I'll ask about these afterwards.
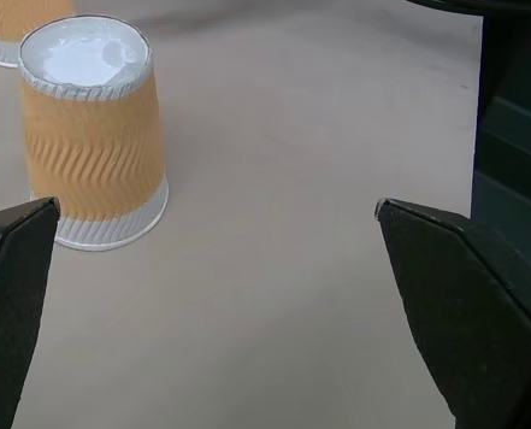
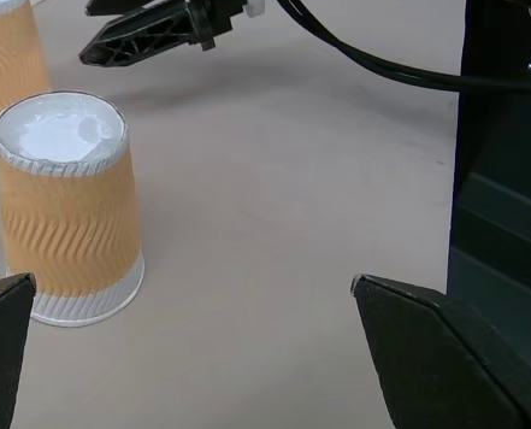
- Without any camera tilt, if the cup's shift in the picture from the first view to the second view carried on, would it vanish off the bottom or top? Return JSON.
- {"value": "bottom"}
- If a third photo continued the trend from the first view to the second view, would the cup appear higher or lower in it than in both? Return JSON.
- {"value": "lower"}
